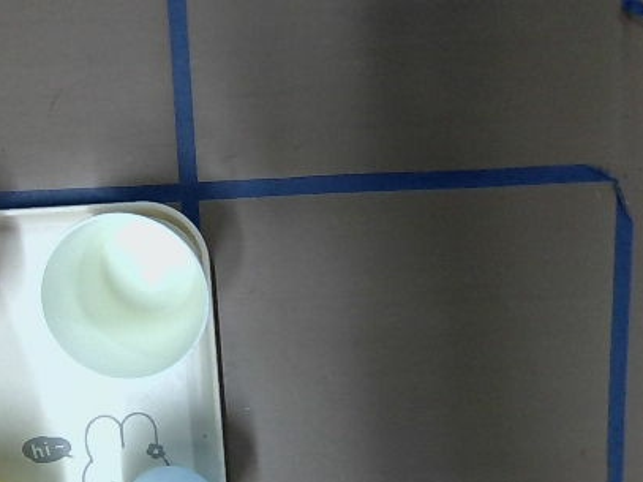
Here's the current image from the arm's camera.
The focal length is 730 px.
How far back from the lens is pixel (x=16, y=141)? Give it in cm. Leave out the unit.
37.3

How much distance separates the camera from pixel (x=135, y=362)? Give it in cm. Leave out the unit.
37.5

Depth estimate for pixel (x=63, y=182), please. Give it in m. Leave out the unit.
0.379

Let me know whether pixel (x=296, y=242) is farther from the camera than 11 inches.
yes

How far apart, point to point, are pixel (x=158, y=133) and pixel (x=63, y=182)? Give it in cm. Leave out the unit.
5.7

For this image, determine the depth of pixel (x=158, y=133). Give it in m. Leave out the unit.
0.380

